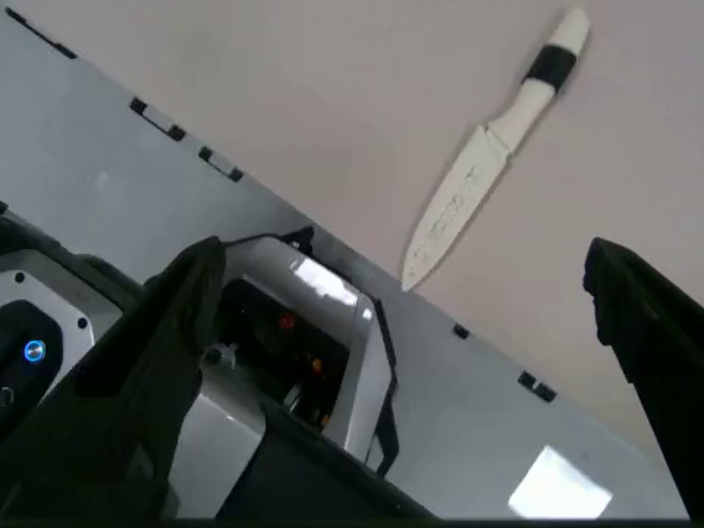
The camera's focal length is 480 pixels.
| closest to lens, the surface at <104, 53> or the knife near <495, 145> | the knife near <495, 145> |
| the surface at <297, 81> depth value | 304 millimetres |
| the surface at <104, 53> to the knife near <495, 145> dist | 268 millimetres |
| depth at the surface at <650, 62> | 262 millimetres |
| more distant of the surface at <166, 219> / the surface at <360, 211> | the surface at <166, 219> |
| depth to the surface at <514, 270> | 275 millimetres |
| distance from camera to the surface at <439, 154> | 285 millimetres |
